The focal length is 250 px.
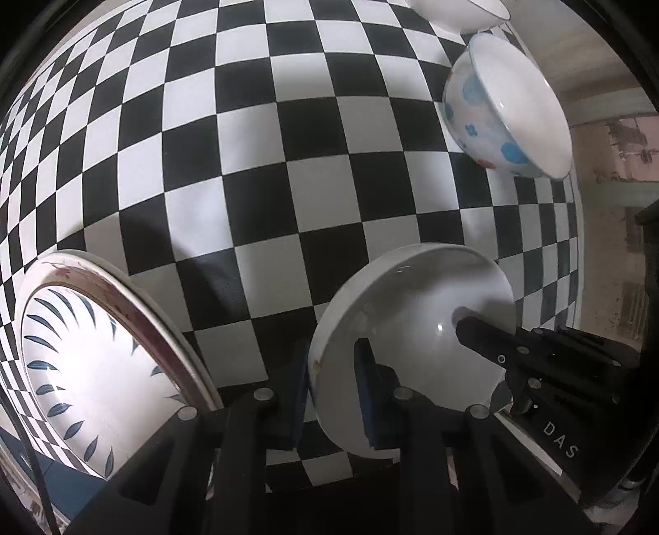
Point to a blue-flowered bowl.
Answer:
[506, 110]

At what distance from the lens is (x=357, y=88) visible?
133 mm

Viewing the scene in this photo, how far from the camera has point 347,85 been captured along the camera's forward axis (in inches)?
5.16

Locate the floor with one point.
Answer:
[609, 197]

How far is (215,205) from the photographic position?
129mm

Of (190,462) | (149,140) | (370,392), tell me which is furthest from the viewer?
(149,140)

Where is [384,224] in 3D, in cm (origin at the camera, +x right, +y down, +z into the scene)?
(3.3, -3.4, 14.9)

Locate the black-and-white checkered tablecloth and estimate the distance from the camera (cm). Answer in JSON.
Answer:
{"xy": [255, 164], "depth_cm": 13.0}

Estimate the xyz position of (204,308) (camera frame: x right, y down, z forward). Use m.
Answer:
(-0.076, 0.017, 0.137)

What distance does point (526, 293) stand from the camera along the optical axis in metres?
0.189

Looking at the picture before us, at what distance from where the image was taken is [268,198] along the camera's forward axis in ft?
0.442

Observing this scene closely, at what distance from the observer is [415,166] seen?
0.148 metres

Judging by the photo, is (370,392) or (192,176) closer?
(370,392)

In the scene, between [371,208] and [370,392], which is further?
[371,208]

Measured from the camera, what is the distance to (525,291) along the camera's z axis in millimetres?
188

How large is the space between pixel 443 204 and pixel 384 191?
0.150ft

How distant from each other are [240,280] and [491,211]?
189 millimetres

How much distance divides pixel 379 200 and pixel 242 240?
8.4 cm

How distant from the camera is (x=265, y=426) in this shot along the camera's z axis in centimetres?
6.7

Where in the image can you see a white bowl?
(412, 329)

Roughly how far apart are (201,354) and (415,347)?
14.3cm
